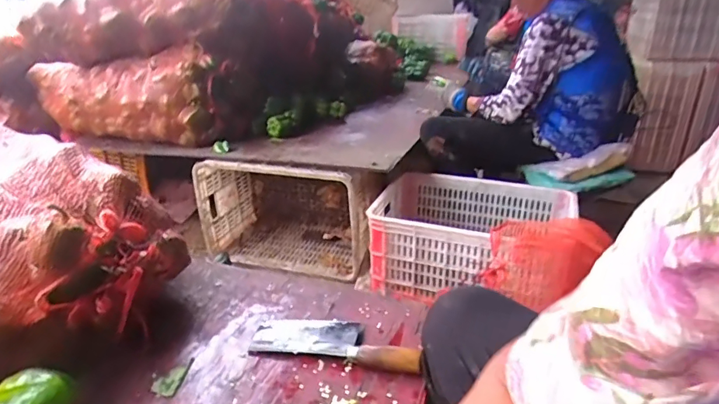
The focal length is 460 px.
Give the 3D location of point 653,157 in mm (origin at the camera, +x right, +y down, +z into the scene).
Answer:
(1382, -210, 2184)

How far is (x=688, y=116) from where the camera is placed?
2.211 meters

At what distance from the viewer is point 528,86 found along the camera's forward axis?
4.946ft

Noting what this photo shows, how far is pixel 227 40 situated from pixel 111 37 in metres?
0.347

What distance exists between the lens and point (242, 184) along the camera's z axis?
5.314 ft

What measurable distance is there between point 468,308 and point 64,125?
1.651 meters

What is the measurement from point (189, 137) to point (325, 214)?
517 mm

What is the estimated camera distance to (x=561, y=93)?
152.3cm

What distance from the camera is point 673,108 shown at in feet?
6.833

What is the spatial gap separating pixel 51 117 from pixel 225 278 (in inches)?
49.94

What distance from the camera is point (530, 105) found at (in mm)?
1522

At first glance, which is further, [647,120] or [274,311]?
[647,120]

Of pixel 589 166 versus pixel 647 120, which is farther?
pixel 647 120

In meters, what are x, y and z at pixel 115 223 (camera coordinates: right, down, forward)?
(-0.353, 0.031, 0.672)

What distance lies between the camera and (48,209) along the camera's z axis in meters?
0.597

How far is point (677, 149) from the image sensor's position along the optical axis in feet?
7.494

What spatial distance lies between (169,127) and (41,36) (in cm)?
50.1

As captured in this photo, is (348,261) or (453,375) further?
(348,261)

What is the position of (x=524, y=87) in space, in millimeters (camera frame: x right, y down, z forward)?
(540, -374, 1516)

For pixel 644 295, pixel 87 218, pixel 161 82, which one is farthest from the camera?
pixel 161 82

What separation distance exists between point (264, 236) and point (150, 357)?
100.3cm

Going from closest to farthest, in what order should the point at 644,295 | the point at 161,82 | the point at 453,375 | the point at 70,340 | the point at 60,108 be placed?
the point at 644,295 < the point at 453,375 < the point at 70,340 < the point at 161,82 < the point at 60,108

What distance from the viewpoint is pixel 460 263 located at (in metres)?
1.148
